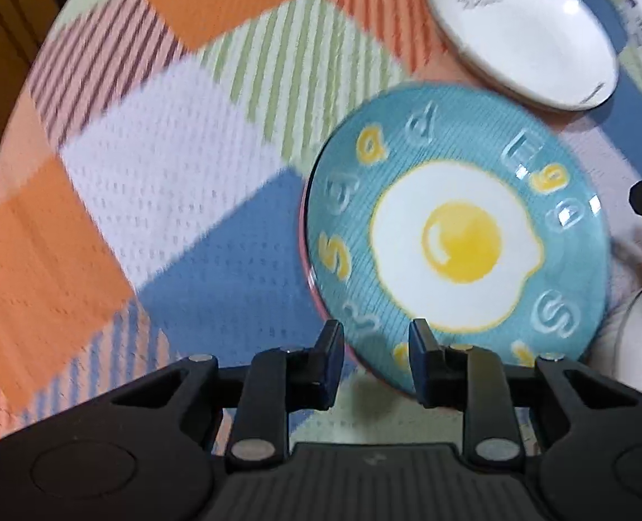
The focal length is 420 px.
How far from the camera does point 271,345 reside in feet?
0.766

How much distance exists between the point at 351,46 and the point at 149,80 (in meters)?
0.157

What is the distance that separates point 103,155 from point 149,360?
0.138m

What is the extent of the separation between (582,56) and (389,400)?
1.186 ft

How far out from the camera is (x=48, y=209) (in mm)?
236

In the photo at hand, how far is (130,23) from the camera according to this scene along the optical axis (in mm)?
279

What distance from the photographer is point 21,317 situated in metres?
0.217

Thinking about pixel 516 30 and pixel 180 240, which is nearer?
pixel 180 240

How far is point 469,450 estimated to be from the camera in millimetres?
62

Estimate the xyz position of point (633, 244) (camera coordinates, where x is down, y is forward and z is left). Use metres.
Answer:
(-0.010, 0.280, -0.262)

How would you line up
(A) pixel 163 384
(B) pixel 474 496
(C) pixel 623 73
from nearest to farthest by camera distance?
(B) pixel 474 496 < (A) pixel 163 384 < (C) pixel 623 73

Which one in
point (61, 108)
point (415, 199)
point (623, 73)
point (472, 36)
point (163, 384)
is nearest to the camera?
point (163, 384)

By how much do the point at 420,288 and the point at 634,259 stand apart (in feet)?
0.704

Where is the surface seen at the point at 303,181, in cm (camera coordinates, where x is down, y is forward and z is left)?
(-5.0, 26.2, 1.1)

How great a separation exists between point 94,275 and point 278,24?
0.754ft

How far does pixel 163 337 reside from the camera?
227 millimetres

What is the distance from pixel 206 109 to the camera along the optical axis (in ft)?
0.873

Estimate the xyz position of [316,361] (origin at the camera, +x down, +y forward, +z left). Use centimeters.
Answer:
(2.7, 10.9, 0.2)

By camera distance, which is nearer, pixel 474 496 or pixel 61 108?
pixel 474 496

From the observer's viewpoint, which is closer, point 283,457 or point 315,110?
point 283,457

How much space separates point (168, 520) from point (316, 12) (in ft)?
1.139

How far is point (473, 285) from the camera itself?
22.3cm

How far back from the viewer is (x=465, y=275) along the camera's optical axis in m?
0.225
